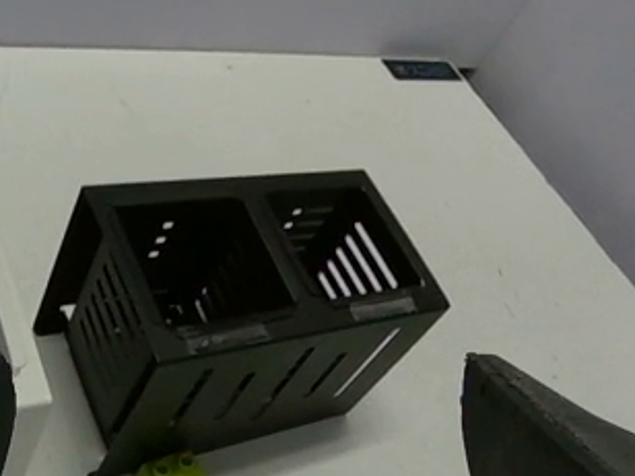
the camera and the point at x=147, y=157 less than 100cm apart?
A) Yes
B) No
=> A) Yes
Could you figure out which of the point at x=225, y=326 and the point at x=302, y=460 is farther away?
A) the point at x=302, y=460
B) the point at x=225, y=326
=> A) the point at x=302, y=460
What is the depth value of the point at x=1, y=386?
A) 13.9cm
B) 25.3cm
C) 7.7cm
D) 4.2cm
=> A) 13.9cm
Which one's nearer, the point at x=231, y=180 or the point at x=596, y=106?
A) the point at x=596, y=106
B) the point at x=231, y=180
=> B) the point at x=231, y=180
Find the depth of the point at x=349, y=468.
A) 52.2cm
B) 171.6cm
C) 28.8cm
D) 94.7cm
=> A) 52.2cm
The point at x=225, y=326 and the point at x=1, y=386: distance?
A) 11.6cm
B) 24.2cm
C) 5.5cm
D) 2.6cm
=> B) 24.2cm
